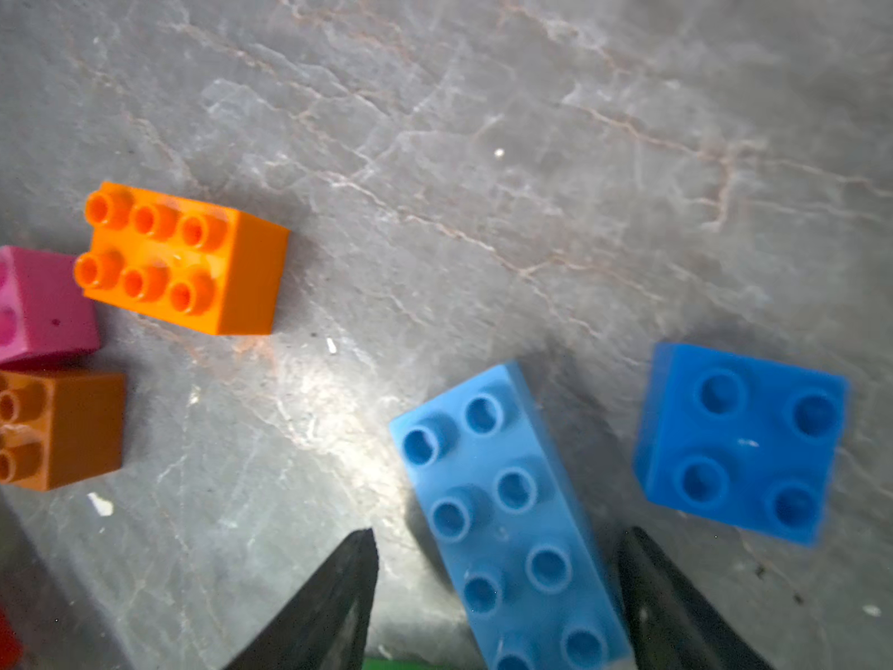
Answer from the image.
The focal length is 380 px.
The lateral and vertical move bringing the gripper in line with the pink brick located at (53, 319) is 5.7 inches to the left and 1.5 inches up.
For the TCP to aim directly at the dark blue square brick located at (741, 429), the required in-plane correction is 1.9 inches to the right and 1.6 inches up.
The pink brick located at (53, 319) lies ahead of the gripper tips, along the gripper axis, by 1.8 inches.
